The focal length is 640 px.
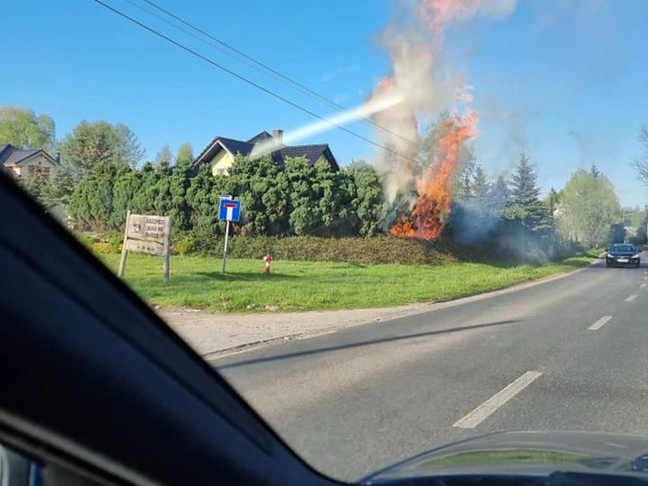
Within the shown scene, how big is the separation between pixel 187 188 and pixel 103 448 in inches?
1042

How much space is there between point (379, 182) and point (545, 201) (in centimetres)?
2275

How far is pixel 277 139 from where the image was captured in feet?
129

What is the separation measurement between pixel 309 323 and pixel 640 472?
9.90 m

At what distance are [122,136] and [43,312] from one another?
5.63m

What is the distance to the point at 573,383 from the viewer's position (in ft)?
22.4

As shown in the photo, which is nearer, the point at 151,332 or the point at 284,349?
the point at 151,332

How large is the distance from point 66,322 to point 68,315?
0.02 metres

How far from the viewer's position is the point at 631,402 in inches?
237

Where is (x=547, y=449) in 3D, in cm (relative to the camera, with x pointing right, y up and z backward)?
(94, -87, -269)

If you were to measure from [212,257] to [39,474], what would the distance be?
21.5 m

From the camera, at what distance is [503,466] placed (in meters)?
2.39

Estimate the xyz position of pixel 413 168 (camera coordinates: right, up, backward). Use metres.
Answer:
(4.68, 3.89, -33.34)

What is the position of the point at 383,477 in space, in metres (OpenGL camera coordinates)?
(0.22, -0.89, -2.41)

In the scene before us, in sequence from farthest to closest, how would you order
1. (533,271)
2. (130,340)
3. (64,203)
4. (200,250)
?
(533,271) → (200,250) → (64,203) → (130,340)

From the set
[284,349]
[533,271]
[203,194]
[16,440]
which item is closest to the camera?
[16,440]

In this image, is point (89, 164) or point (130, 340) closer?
point (130, 340)

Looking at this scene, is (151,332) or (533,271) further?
(533,271)

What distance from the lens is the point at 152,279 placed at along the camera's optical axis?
14.7 feet

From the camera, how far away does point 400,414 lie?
554 cm

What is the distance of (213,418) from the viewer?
1.46 metres

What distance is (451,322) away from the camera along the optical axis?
1245 centimetres

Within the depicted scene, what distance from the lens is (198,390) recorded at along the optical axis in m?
1.46
